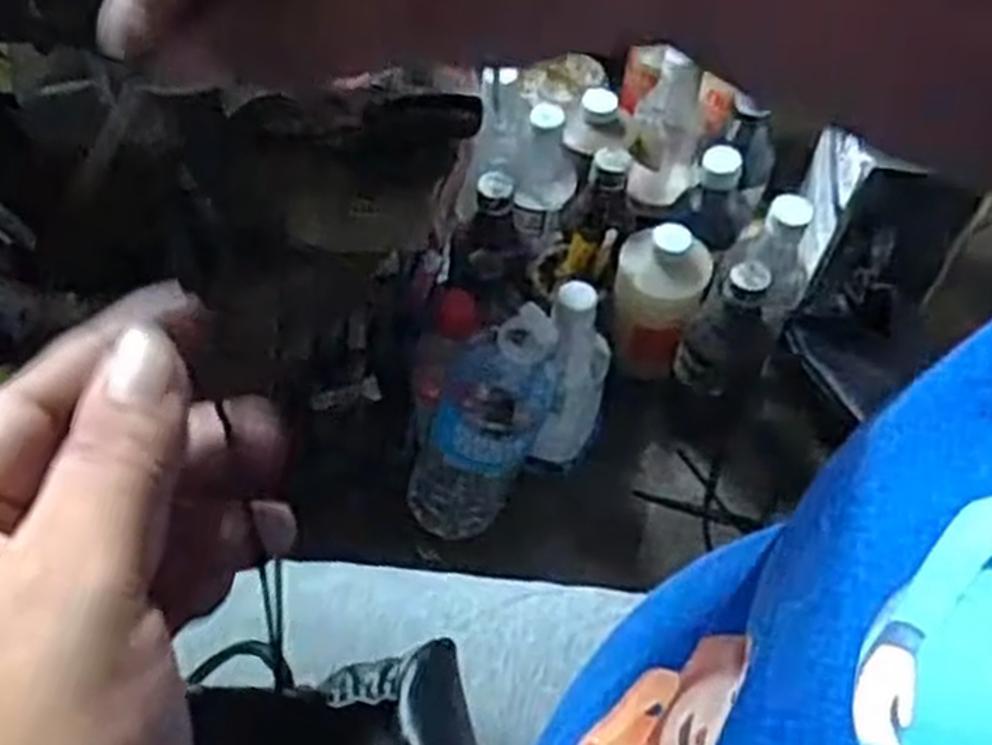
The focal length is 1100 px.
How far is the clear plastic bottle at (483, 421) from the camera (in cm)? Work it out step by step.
Edges: (536, 304), (430, 535)
True span ≈ 18.6 cm
Span in pixels = √((536 − 430)² + (535 − 304)²) = 254 px
Depth = focal length × true span / span in pixels = 1100 × 18.6 / 254 = 80.6 cm
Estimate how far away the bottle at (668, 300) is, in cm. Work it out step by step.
Edges: (684, 226), (621, 370)
True span ≈ 13.0 cm
Span in pixels = √((684 − 621)² + (370 − 226)²) = 157 px
Depth = focal length × true span / span in pixels = 1100 × 13.0 / 157 = 91.1 cm
